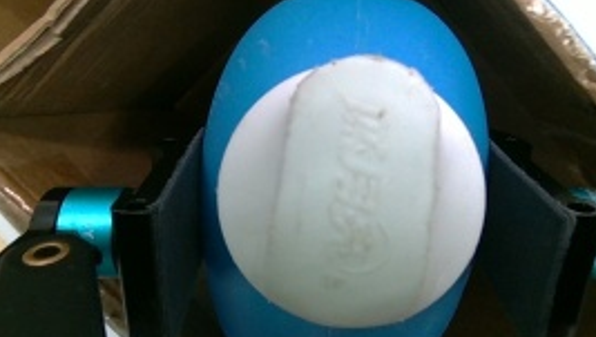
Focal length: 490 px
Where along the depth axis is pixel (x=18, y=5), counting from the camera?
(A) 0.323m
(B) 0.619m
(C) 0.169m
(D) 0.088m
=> C
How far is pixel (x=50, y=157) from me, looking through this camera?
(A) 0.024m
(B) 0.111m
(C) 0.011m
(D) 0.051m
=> B
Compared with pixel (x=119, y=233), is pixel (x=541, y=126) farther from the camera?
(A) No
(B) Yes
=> B
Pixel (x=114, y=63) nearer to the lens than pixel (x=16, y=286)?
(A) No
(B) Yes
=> A
